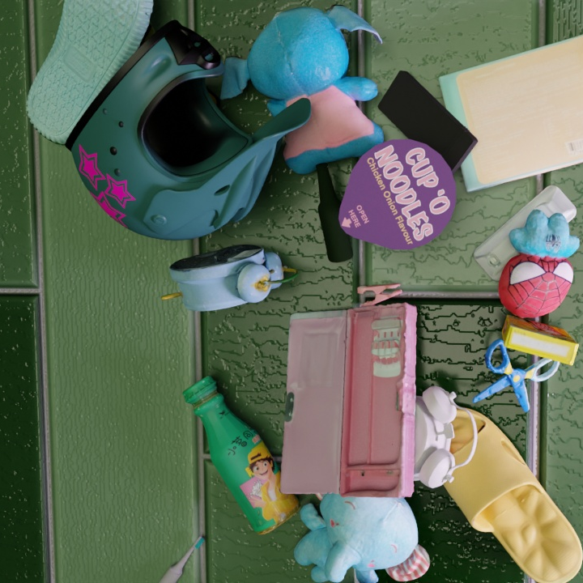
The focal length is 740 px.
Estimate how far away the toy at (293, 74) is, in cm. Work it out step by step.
Opposite edges: (302, 7), (302, 174)
Physical size ≈ 20.4 cm
Size in pixels = 174 − 7 = 167 px
Distance = focal length × physical size / size in pixels = 740 × 20.4 / 167 = 90.4 cm
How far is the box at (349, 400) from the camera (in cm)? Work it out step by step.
Opposite edges: (349, 309), (349, 496)
Physical size ≈ 23.0 cm
Size in pixels = 496 − 309 = 187 px
Distance = focal length × physical size / size in pixels = 740 × 23.0 / 187 = 91.0 cm
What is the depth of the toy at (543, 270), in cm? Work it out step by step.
Opposite edges: (553, 213), (528, 318)
Physical size ≈ 12.9 cm
Size in pixels = √((553 − 528)² + (318 − 213)²) = 108 px
Distance = focal length × physical size / size in pixels = 740 × 12.9 / 108 = 88.4 cm
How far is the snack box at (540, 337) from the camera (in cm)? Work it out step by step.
Opposite edges: (502, 329), (578, 350)
Physical size ≈ 9.0 cm
Size in pixels = √((578 − 502)² + (350 − 329)²) = 79 px
Distance = focal length × physical size / size in pixels = 740 × 9.0 / 79 = 84.3 cm
